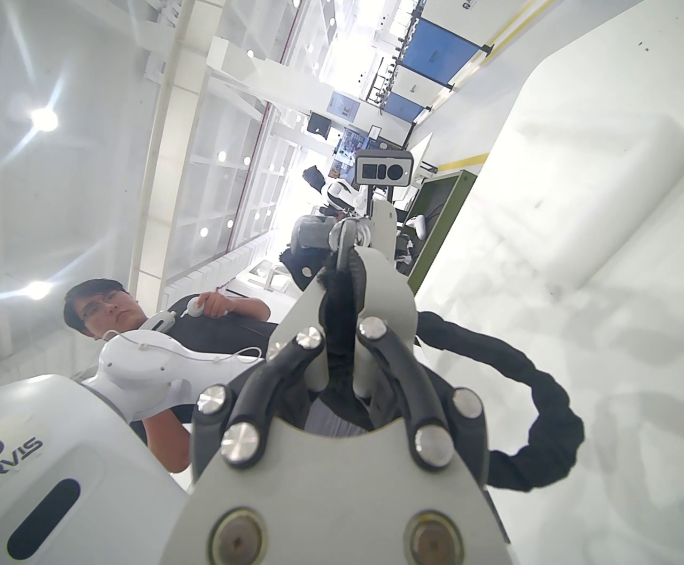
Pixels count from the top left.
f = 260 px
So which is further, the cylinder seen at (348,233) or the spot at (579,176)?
The spot at (579,176)

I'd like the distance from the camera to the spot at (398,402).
Approx. 2.7 in

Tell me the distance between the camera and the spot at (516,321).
Approx. 12.2 in

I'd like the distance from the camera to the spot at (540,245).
Approx. 10.6 in

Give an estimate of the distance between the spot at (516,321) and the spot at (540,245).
Approx. 3.9 in

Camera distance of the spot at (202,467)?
Approx. 2.3 in

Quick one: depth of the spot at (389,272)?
Approx. 4.3 in

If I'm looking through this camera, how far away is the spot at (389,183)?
Approx. 11.8 in

